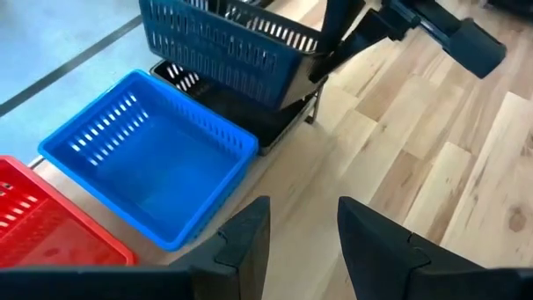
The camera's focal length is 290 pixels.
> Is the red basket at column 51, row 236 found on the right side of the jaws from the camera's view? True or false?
false
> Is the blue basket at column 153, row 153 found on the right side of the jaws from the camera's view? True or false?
false
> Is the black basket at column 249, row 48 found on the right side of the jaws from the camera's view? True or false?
false
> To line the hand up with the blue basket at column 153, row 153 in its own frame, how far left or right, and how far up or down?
left: 15.2 cm, then down: 4.2 cm
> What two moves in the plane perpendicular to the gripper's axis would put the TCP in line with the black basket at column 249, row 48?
left: 3.9 cm, then up: 6.2 cm
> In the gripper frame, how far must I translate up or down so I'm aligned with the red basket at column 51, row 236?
down: 11.0 cm
